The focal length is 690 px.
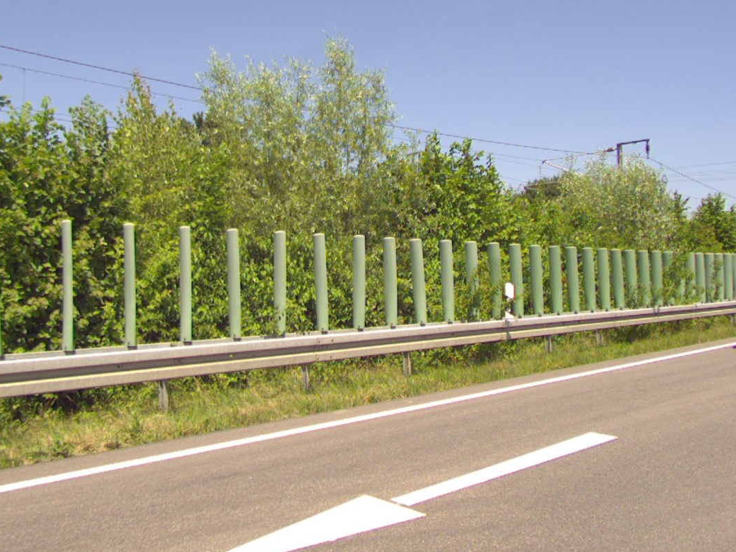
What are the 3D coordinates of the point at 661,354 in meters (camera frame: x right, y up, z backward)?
(5.11, -1.32, -13.03)

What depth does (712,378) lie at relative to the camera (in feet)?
33.3

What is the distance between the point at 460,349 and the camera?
1164 cm

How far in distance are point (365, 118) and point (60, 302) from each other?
7.17m

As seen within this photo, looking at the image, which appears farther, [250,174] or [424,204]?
[424,204]

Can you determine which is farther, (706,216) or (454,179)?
(706,216)

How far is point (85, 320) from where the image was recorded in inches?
330

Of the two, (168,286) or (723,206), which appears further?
(723,206)

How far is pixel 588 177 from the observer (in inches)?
923

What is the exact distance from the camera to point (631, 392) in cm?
897

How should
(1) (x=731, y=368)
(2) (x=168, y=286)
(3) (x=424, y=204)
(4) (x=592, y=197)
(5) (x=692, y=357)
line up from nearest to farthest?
(2) (x=168, y=286), (1) (x=731, y=368), (5) (x=692, y=357), (3) (x=424, y=204), (4) (x=592, y=197)

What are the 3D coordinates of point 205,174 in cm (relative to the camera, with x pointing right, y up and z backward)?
(-262, 158, -1086)

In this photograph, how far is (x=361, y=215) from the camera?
43.5 feet

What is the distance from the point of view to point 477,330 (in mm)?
10702

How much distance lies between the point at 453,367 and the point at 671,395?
2858 millimetres

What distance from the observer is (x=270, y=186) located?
1311cm

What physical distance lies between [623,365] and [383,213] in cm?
498

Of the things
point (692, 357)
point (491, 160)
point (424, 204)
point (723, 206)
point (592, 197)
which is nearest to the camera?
point (692, 357)

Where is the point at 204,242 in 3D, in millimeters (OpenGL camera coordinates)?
(-2670, 524, -10988)

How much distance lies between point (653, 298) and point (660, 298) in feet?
1.92

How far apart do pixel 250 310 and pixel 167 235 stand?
1.76m

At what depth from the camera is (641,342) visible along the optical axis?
14.1 m

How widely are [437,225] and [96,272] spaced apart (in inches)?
292
